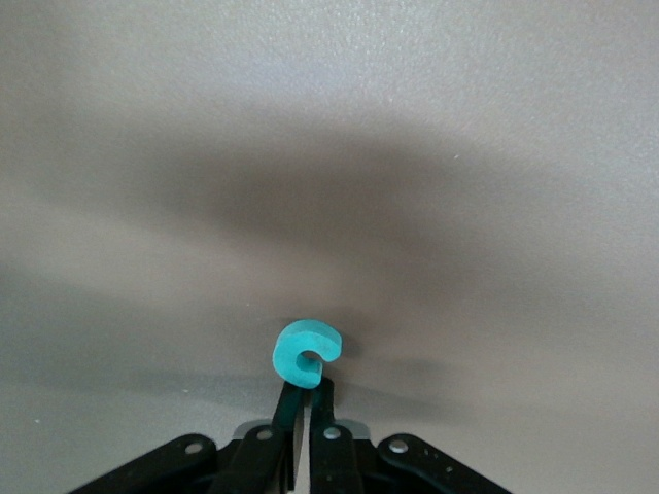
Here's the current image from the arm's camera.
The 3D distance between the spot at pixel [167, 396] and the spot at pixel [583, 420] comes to 17 centimeters.
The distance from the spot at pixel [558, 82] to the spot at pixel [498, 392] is 11 centimeters.
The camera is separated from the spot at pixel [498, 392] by 15 centimeters.
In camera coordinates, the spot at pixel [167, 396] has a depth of 15 centimeters.
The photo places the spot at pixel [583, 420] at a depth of 16 centimeters.
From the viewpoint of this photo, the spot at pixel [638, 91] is 12 centimeters away.
